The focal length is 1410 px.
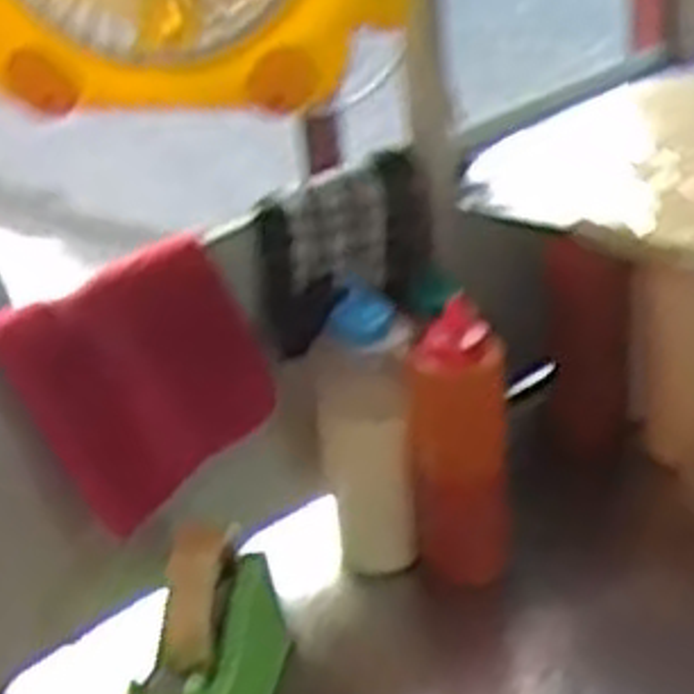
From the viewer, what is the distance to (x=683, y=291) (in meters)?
1.001

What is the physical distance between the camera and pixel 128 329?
857mm

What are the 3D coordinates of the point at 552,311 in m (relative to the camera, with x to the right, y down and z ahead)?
(0.153, -0.026, 1.057)

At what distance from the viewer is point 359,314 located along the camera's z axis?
0.892m

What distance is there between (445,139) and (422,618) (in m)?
0.326

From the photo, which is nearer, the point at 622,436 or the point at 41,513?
the point at 41,513

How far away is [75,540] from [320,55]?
13.04 inches

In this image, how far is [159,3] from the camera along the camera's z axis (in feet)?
2.649

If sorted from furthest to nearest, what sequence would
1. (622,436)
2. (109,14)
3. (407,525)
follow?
(622,436) > (407,525) > (109,14)

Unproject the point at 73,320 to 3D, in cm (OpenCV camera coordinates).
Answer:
(-15.9, -1.5, 81.9)

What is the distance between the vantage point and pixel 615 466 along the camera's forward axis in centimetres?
108.6

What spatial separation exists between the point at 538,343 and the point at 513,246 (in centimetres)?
10.8

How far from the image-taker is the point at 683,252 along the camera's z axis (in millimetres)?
808

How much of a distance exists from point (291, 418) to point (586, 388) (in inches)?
9.64

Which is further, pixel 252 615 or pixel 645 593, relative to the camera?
pixel 645 593

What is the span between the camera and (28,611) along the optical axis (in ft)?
2.845

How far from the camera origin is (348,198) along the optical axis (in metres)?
0.919

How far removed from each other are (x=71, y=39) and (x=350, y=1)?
0.515ft

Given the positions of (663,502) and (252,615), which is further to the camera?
(663,502)

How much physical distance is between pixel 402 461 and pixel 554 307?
18.1 centimetres

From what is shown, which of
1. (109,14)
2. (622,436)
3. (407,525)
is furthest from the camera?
(622,436)

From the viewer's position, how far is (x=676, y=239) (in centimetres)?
82.5

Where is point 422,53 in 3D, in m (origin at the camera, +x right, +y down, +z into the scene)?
(0.049, -0.189, 0.905)
